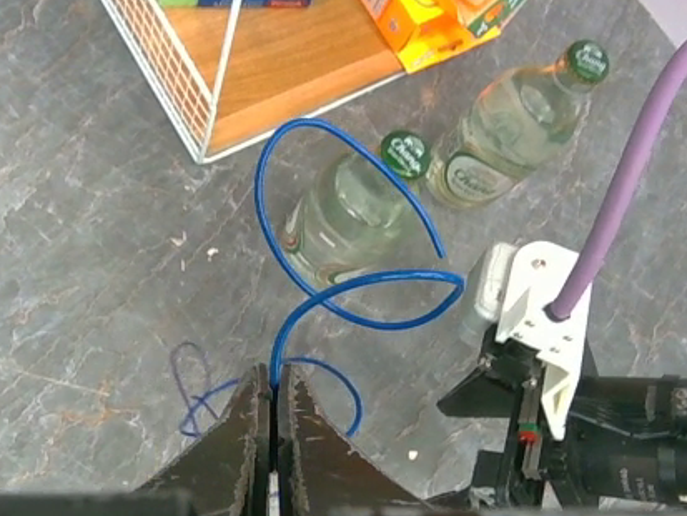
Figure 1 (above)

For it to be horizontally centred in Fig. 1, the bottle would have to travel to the left.
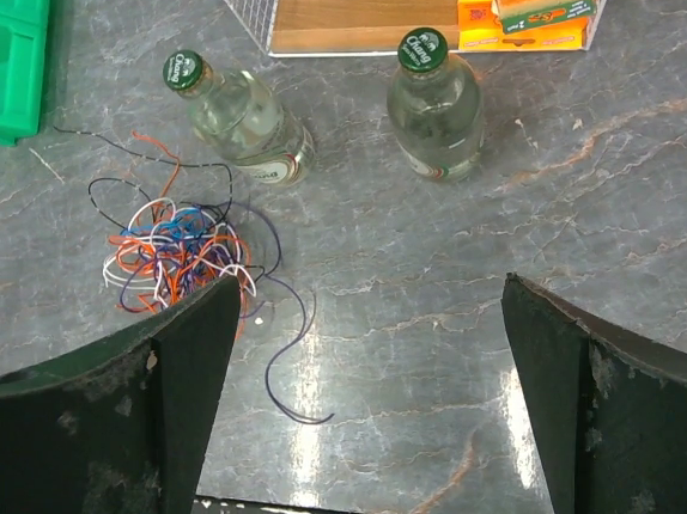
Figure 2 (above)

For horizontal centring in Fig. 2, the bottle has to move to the right.
